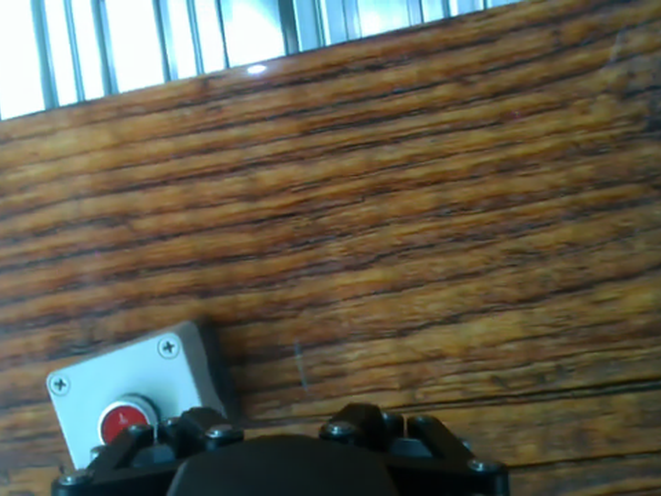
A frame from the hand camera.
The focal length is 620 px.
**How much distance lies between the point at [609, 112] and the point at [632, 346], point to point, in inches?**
5.5 inches

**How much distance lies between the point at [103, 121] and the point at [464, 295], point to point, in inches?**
9.8 inches

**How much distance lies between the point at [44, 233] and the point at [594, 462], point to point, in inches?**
14.4 inches

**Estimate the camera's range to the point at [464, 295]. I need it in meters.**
0.384 meters

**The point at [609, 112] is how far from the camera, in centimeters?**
38.0 centimeters

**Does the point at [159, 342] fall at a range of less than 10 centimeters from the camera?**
No

